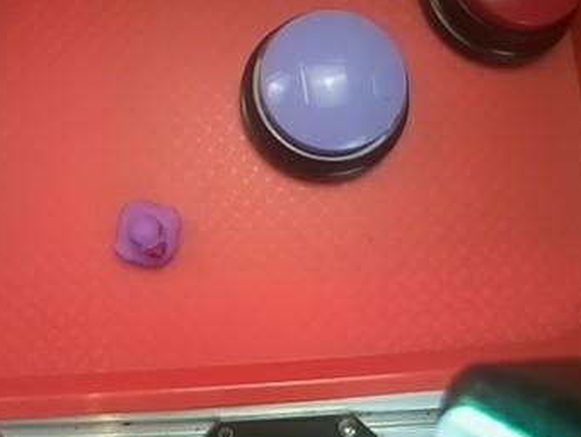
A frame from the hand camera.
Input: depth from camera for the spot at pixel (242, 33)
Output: About 30.6 cm.
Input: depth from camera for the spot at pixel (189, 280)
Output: About 28.5 cm.
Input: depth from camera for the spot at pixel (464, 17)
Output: About 30.1 cm.
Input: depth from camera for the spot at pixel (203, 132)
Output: About 29.6 cm.
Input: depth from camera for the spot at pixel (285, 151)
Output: About 28.3 cm.
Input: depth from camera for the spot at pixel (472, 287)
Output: About 29.9 cm.
